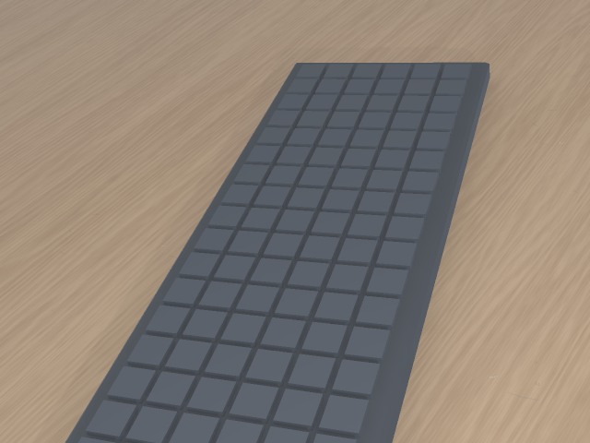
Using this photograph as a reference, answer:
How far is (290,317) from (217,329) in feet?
0.110

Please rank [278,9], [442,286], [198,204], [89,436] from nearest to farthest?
[89,436]
[442,286]
[198,204]
[278,9]

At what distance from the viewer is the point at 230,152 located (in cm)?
52.0

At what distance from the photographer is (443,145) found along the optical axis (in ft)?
1.497

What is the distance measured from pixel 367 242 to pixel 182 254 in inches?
3.75

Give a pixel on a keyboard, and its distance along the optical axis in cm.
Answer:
(304,269), 39.7 cm

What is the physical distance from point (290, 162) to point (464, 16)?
8.71 inches

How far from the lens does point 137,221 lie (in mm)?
480

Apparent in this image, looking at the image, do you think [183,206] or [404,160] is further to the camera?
[183,206]

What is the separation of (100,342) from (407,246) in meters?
0.155

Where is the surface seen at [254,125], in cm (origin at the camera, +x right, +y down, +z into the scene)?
(-2.6, -6.1, 54.0)

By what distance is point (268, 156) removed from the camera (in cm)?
47.8

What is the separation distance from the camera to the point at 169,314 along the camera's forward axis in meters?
0.388

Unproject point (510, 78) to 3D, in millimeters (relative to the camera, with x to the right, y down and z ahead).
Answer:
(136, -90, 531)

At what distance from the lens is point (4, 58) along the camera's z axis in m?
0.692

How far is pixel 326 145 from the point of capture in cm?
47.7

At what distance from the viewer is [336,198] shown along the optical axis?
0.435 metres

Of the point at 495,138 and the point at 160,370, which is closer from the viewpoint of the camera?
the point at 160,370
